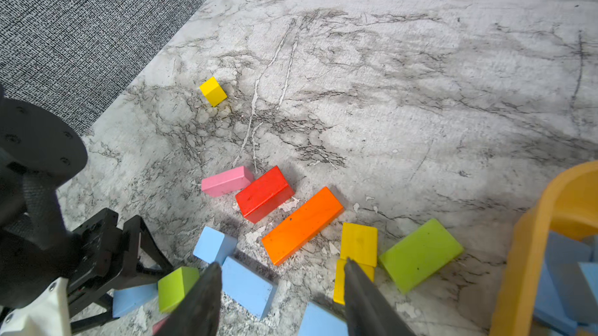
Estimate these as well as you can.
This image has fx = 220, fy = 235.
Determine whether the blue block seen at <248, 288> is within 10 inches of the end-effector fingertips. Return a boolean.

true

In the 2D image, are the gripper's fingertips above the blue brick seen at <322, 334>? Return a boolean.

True.

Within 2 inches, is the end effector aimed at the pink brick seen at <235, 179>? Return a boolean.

false

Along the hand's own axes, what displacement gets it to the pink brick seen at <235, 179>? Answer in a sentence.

The fingertips will meet the pink brick seen at <235, 179> after a gripper-frame move of 61 millimetres to the left, 66 millimetres down and 168 millimetres forward.

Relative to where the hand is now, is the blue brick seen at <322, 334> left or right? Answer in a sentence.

The blue brick seen at <322, 334> lies to the gripper's right.

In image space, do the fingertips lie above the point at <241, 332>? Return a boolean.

True.

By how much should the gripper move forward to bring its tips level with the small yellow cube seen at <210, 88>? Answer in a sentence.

The along-axis distance from the fingertips to the small yellow cube seen at <210, 88> works out to 322 millimetres.

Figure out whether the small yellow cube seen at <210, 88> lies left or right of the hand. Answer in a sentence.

The small yellow cube seen at <210, 88> lies to the gripper's left.

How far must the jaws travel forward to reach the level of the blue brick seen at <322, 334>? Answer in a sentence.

The approach depth from the fingertips to the blue brick seen at <322, 334> is about 39 millimetres.

